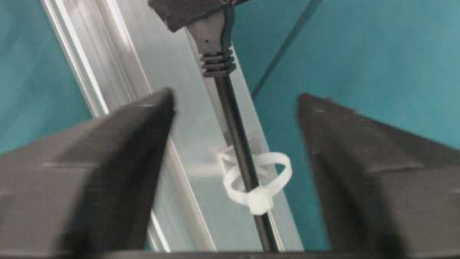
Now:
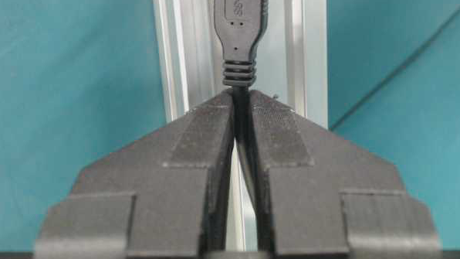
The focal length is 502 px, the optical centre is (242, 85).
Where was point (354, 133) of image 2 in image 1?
[281, 85]
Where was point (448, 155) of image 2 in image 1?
[377, 83]
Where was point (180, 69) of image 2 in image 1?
[81, 61]
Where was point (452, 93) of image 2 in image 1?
[363, 26]
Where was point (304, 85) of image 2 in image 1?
hidden
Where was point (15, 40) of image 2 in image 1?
out of view
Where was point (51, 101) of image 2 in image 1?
out of view
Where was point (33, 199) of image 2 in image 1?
out of view
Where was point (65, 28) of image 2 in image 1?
out of view
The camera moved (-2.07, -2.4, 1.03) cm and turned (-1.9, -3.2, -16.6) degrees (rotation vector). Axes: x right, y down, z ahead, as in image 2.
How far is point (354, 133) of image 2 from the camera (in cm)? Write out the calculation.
Match in image 1: (281, 85)
Lens distortion: small
With the camera's turn undone = (281, 85) rotated by (1.9, 3.2, 16.6) degrees = (310, 84)
Parallax in y = 84 - 133 = -49 px
Pixels from centre = 84 - 85 = -1 px
Depth = (focal length * move down - pixels from centre * move ahead) / parallax = (502 * (-2.4) - (-1) * 1.03) / (-49) = (-1204.8 - (-1.03)) / (-49) = -1203.77 / (-49) = 24.6 cm
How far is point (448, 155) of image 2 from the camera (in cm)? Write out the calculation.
Match in image 1: (377, 83)
Lens distortion: small
With the camera's turn undone = (377, 83) rotated by (1.9, 3.2, 16.6) degrees = (404, 110)
Parallax in y = 110 - 155 = -45 px
Pixels from centre = 110 - 85 = 25 px
Depth = (focal length * move down - pixels from centre * move ahead) / parallax = (502 * (-2.4) - 25 * 1.03) / (-45) = (-1204.8 - 25.75) / (-45) = -1230.55 / (-45) = 27.3 cm
